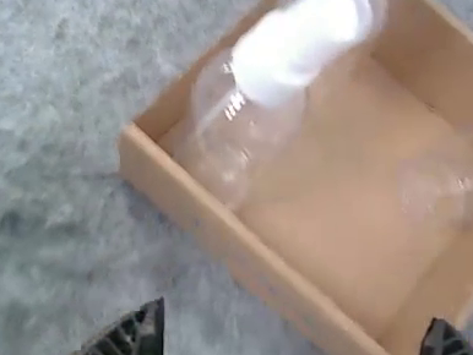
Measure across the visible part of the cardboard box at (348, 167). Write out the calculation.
Real size ~ 16.2 cm
Endpoints: (241, 284), (471, 33)
Apparent size = sqrt((471 - 241)**2 + (284 - 33)**2) = 340 px
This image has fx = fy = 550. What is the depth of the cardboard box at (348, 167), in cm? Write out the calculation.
Distance from the camera = focal length * real size / apparent size = 550 * 16.2 / 340 = 26.2 cm
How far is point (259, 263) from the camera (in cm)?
23.0
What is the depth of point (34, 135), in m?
0.270
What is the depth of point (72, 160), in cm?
26.9
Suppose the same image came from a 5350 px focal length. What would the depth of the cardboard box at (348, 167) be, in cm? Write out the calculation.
Distance from the camera = focal length * real size / apparent size = 5350 * 16.2 / 340 = 254.9 cm
